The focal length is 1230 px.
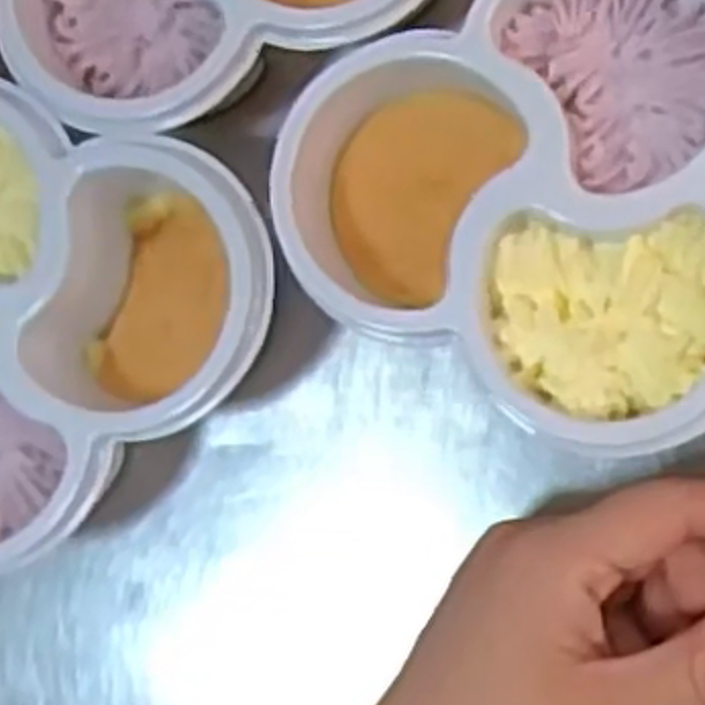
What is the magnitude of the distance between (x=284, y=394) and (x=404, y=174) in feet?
0.268

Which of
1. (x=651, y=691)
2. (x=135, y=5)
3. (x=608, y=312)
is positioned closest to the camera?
(x=651, y=691)

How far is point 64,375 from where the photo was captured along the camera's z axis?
0.386 meters

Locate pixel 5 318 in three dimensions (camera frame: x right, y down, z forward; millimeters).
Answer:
(-98, -10, 369)

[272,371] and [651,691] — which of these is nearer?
[651,691]

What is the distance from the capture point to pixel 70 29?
387mm

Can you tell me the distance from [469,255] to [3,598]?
0.638ft

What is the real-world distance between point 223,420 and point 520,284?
112mm

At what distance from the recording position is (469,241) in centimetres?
33.1

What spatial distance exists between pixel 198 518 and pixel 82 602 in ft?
0.152

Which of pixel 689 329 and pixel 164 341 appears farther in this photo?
pixel 164 341

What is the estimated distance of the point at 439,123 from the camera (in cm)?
36.1

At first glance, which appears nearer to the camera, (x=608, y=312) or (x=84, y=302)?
(x=608, y=312)

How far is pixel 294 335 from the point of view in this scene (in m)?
0.394

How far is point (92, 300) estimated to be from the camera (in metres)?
0.387

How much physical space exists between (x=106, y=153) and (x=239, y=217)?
0.132 feet

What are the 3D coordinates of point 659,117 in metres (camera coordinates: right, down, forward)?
(0.085, -0.066, 0.333)

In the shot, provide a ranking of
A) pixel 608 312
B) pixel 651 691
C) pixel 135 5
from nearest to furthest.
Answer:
pixel 651 691
pixel 608 312
pixel 135 5

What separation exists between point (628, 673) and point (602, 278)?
10.7 cm

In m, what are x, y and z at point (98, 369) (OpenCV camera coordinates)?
(-0.076, 0.005, 0.389)

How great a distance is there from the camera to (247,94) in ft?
1.285

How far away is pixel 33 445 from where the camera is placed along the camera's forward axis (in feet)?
1.259

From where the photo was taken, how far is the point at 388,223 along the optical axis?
36.6 centimetres
